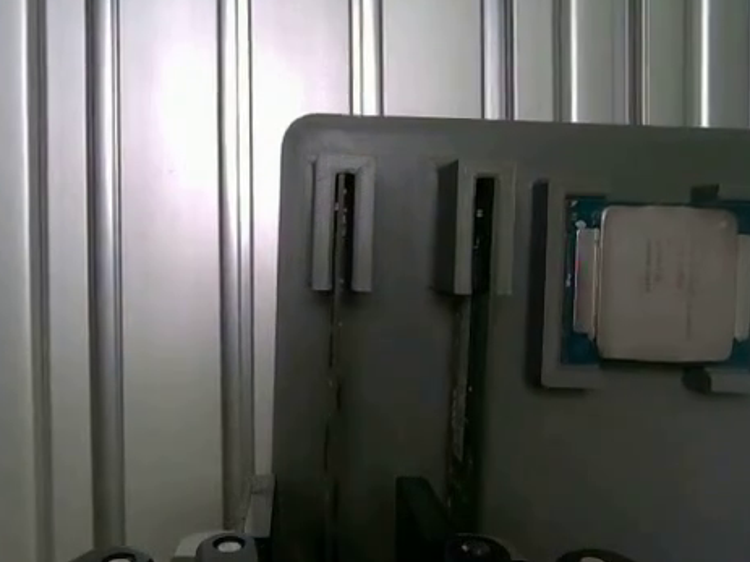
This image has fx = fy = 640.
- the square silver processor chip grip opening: 4 centimeters
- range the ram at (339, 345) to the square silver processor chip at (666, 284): 9 centimeters
